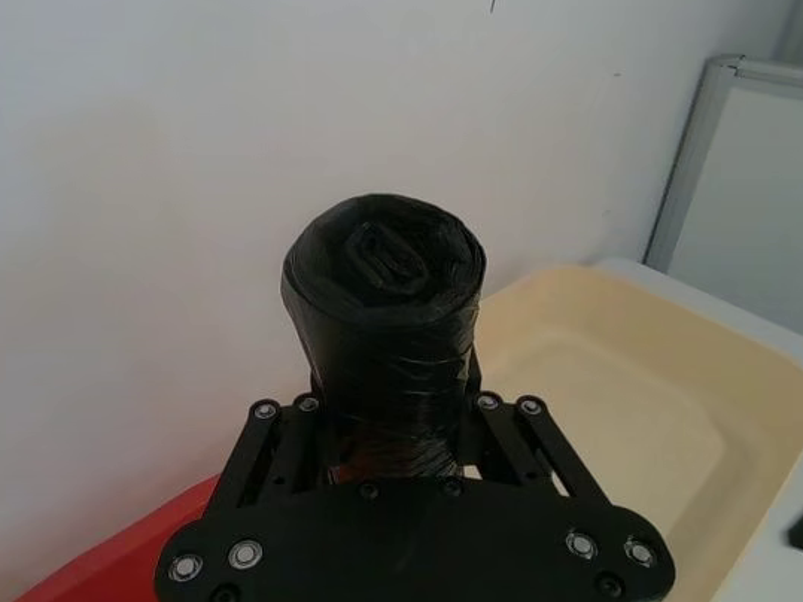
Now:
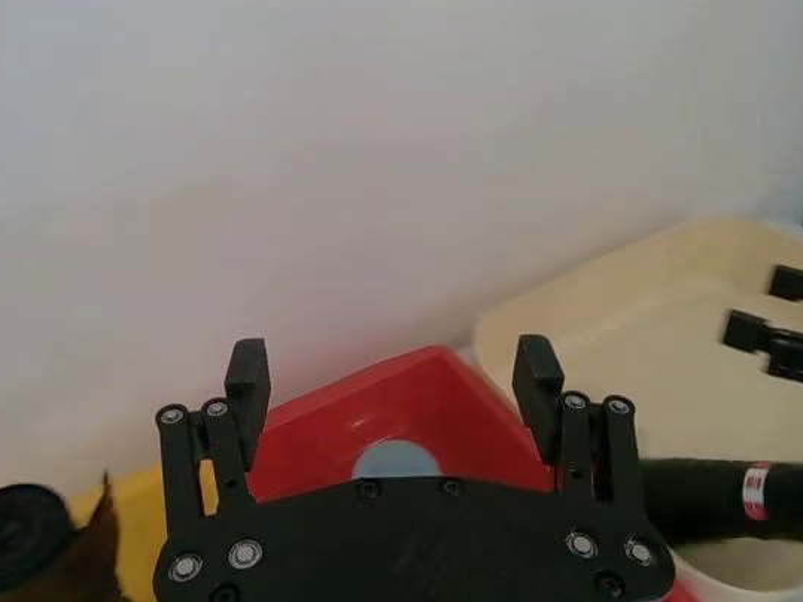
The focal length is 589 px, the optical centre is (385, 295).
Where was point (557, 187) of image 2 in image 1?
hidden
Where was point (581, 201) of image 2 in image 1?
hidden
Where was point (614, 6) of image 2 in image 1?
[479, 46]
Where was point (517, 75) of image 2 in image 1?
[382, 122]
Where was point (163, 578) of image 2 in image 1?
on the gripper
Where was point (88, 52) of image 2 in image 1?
out of view
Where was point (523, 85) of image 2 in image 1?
[391, 133]
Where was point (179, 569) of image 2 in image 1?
on the gripper
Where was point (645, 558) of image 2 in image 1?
on the gripper
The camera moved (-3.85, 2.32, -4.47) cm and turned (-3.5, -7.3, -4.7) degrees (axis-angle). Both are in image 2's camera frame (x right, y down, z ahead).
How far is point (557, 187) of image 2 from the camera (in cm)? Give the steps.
Match in image 1: hidden, so can't triangulate
Depth ≈ 51.5 cm
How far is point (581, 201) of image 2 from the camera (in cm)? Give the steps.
Match in image 1: hidden, so can't triangulate
Depth ≈ 54.5 cm
